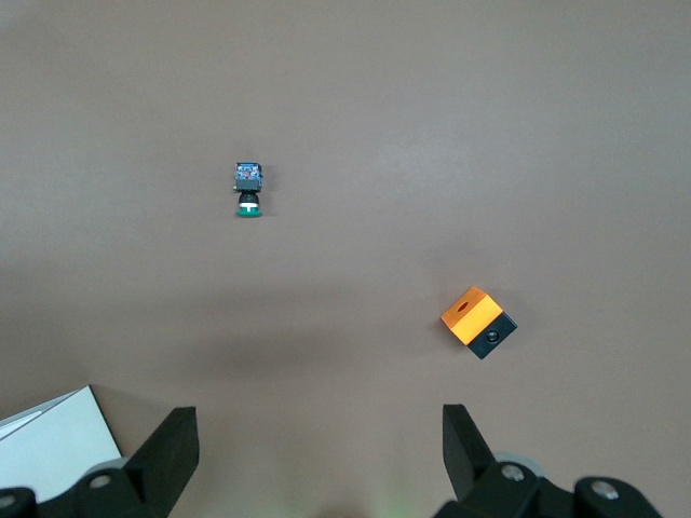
From where this photo was taken, how far away is point [475, 67], in cm? The camera is 62.1cm from point [475, 67].
Measure point [336, 126] to point [339, 48], straight line. Use cm. Straight line: 11.6cm.
depth from camera for point [339, 48]
Use cm. Point [339, 48] sits about 62.4cm away.
Range to point [530, 18], in cm? It's 61.0cm away.
Checking: how far is point [379, 339] from my camera right now, in cm? Around 67.4cm.
Give me the range from the camera to point [516, 342]. Use cm. Depth: 66.8cm.
Point [98, 422] — depth, in cm? Roughly 68.0cm.
